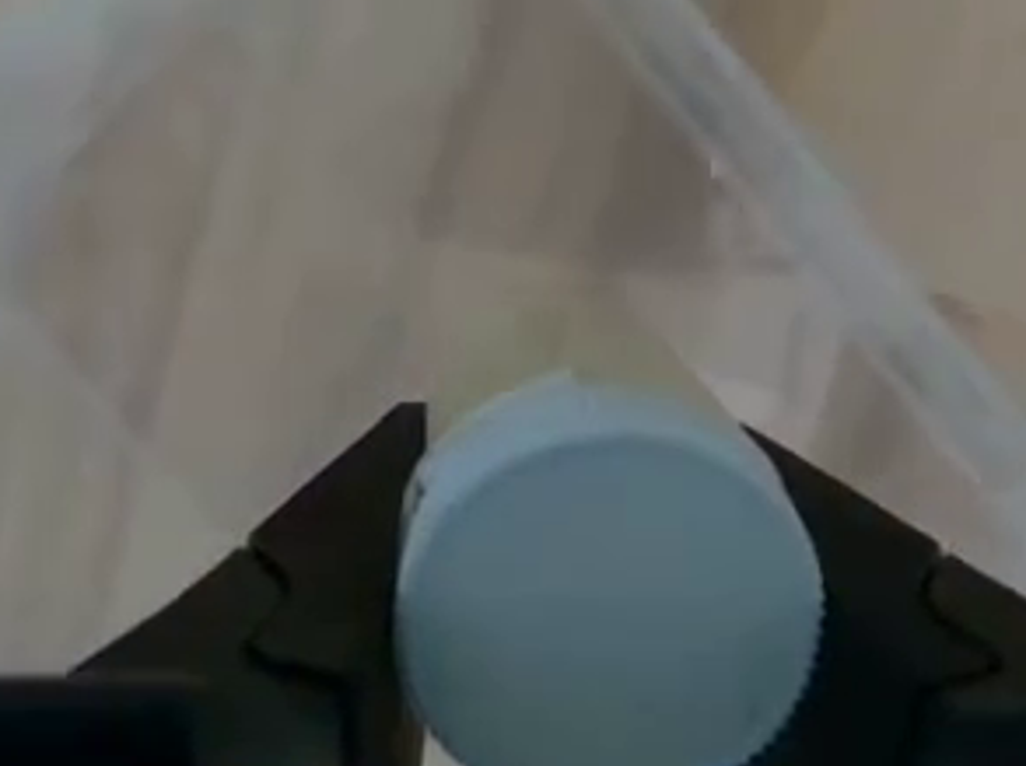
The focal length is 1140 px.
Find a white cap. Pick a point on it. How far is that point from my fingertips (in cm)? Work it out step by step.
Where the fingertips would meet: at (572, 476), depth ≈ 11.0 cm
White cap: at (607, 589), depth ≈ 7.0 cm
Ahead = object depth − fingertip depth = 7.0 − 11.0 = -4.0 cm
Right of the fingertips ≈ -0.1 cm
Down from the fingertips ≈ 0.0 cm
Straight-line distance = √(ahead² + right² + down²) = √((-4.0)² + (-0.1)² + 0.0²) = 4.0 cm
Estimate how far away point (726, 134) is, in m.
0.195
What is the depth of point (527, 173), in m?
0.199
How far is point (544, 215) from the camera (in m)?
0.200
